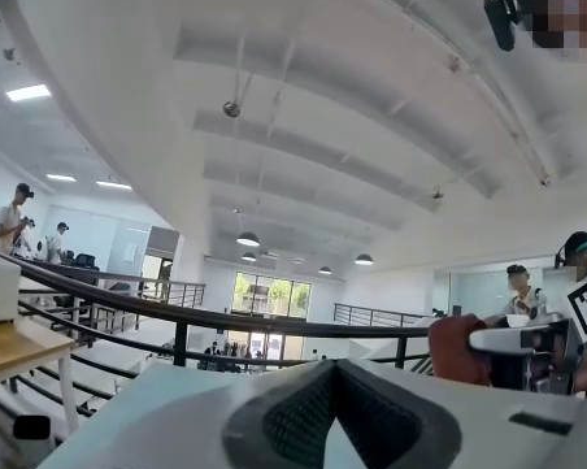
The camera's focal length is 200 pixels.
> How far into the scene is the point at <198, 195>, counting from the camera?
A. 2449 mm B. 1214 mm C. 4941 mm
C
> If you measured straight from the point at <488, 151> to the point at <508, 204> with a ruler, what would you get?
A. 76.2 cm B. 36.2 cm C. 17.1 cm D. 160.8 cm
D
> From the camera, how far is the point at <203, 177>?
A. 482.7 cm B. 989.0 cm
A
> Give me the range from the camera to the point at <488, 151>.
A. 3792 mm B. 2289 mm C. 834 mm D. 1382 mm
B
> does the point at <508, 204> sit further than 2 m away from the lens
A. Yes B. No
A
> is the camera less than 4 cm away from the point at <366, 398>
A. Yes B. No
B
